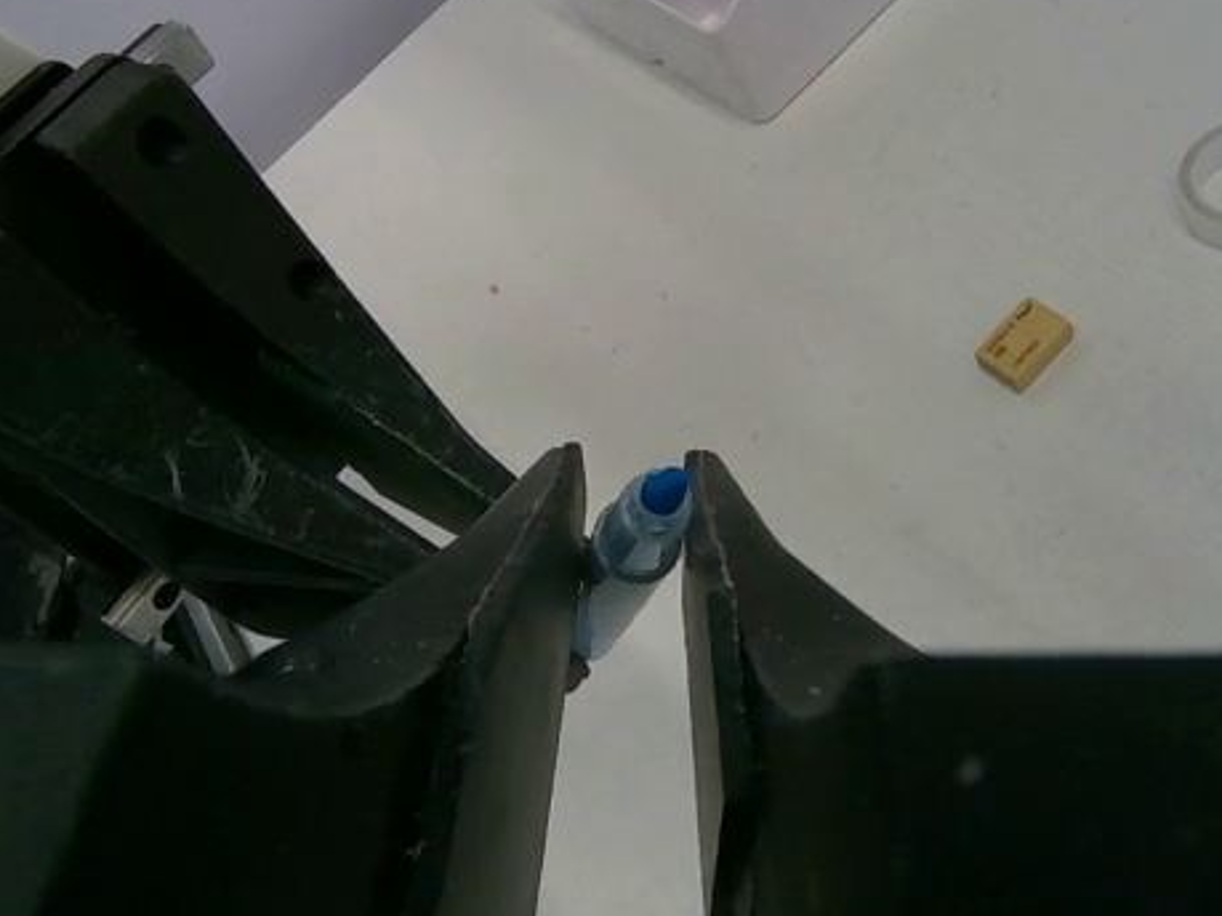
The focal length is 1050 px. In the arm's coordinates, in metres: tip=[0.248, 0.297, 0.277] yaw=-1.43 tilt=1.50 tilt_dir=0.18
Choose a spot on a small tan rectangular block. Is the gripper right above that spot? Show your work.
Small tan rectangular block: at (1028, 342)
Going straight down, the gripper lands at: (975, 818)
Error right in the picture ≈ 0.050 m
Error up in the picture ≈ 0.167 m
Picture right, in the arm's axes = (cos(yaw), sin(yaw)) = (cos(-1.43), sin(-1.43)) = (0.140, -0.990)
Picture up, in the arm's axes = (-sin(yaw), cos(yaw)) = (0.990, 0.140)
Move = error right · picture right + error up · picture up = 0.050 · (0.140, -0.990) + 0.167 · (0.990, 0.140) = (0.172, -0.026) m
Target = tip + move = (0.248, 0.297) + (0.172, -0.026) = (0.420, 0.271) m
Length of the move = √(0.172² + (-0.026)²) = 0.174 m
Lined up (within 0.02 m)? 0.174 ≥ 0.02, so no
